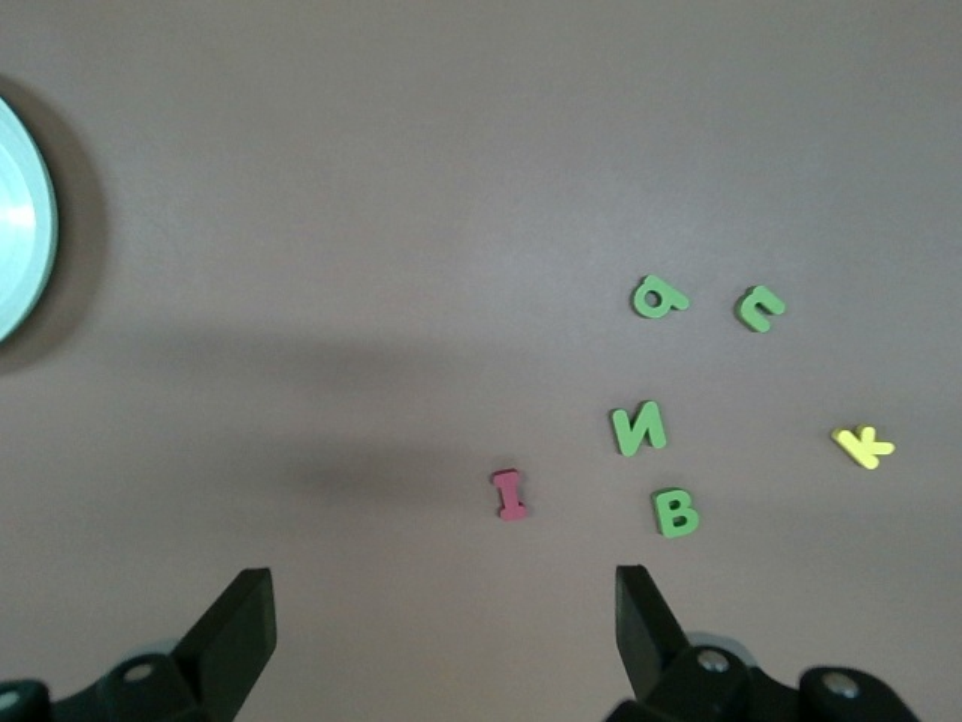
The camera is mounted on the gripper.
In the direction the gripper is pointing, how far off is the small green letter at (680, 519)? Give it in centimeters. A rough figure will do. Leave out the unit.
=> 21
Can you see if the small green letter at (680, 519) is left of the fingertips? Write 1 for yes and 0 for no.
=> 0
